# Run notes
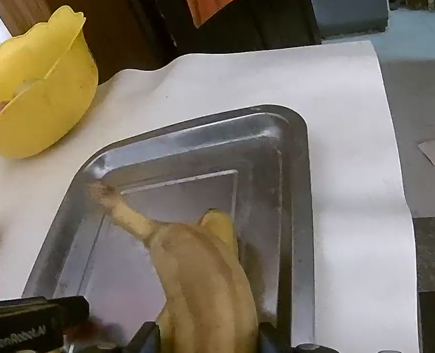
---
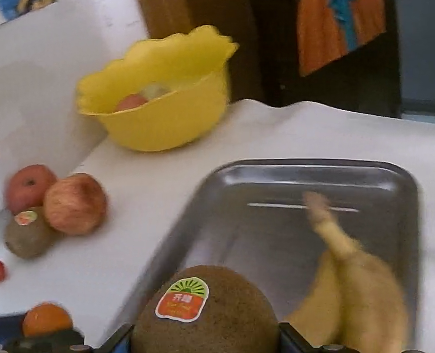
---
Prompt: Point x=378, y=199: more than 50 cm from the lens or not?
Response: no

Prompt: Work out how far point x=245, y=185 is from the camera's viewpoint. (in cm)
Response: Roughly 37.9 cm from the viewpoint.

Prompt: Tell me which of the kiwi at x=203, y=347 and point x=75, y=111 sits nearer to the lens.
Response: The kiwi at x=203, y=347 is closest.

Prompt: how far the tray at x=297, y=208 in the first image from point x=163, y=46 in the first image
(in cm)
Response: My estimate is 64.2 cm.

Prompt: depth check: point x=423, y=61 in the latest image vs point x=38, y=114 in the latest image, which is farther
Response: The farther one is point x=423, y=61 in the latest image.

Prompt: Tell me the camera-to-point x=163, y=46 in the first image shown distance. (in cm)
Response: The depth is 75.9 cm.

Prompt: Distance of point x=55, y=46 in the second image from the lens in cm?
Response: It's roughly 48.0 cm from the lens.

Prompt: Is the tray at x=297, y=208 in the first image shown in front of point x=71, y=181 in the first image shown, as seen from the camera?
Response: yes

